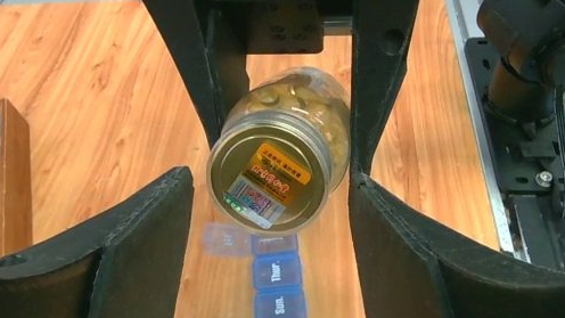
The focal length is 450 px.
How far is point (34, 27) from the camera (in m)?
0.646
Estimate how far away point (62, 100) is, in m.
0.542
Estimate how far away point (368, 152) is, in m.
0.174
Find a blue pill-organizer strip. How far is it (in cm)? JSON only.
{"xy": [281, 312], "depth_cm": 33.3}
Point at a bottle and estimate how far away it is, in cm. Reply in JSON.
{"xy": [278, 157], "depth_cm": 13.7}
